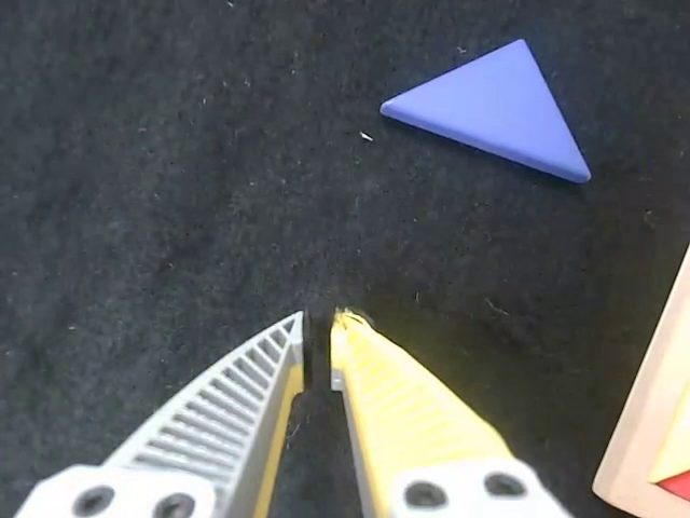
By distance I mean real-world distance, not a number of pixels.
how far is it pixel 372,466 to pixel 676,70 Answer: Just about 15.5 cm.
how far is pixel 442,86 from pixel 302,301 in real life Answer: It's about 7.6 cm.
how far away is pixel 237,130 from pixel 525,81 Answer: It comes to 8.7 cm.
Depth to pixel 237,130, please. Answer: It's 15.2 cm away.
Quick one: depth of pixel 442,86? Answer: I'd say 14.3 cm.
